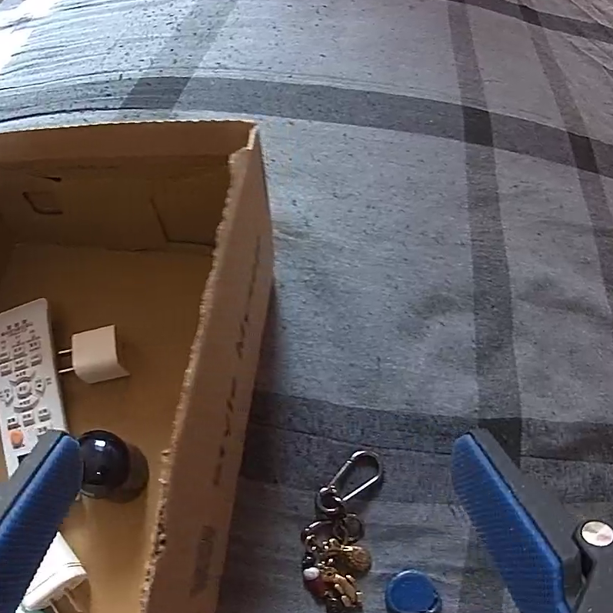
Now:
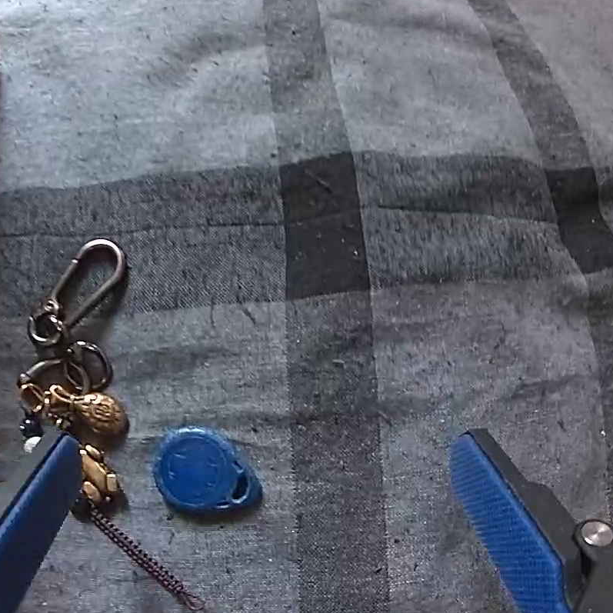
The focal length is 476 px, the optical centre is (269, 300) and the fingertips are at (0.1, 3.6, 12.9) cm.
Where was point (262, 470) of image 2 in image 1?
[444, 595]
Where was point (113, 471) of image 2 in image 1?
[358, 590]
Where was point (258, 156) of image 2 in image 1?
[467, 410]
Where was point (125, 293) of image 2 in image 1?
[381, 488]
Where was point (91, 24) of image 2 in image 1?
[349, 256]
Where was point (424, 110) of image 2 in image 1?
[563, 385]
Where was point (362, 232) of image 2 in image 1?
[518, 470]
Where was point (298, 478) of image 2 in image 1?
[461, 600]
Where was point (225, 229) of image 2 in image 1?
[444, 456]
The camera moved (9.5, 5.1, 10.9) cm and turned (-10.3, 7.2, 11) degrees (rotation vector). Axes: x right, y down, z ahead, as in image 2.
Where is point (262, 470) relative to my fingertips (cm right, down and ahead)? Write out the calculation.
Same point in image 1: (444, 595)
Lens distortion: too large to triangulate
Depth ~ 13.9 cm
Right of the camera ~ -0.2 cm
Down from the camera ~ 5.2 cm
Offset = (right, down, depth) - fingertips = (-0.2, 5.2, 13.9) - (0.1, 3.6, 12.9) = (-0.3, 1.6, 1.0) cm
Would closing now pinch that exact spot? maybe
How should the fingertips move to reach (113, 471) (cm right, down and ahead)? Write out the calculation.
Same point in image 1: (358, 590)
Lens distortion: too large to triangulate
Depth ~ 14.1 cm
Right of the camera ~ -5.1 cm
Down from the camera ~ 5.6 cm
Offset = (right, down, depth) - fingertips = (-5.1, 5.6, 14.1) - (0.1, 3.6, 12.9) = (-5.2, 2.0, 1.2) cm
Would closing now pinch that exact spot? no
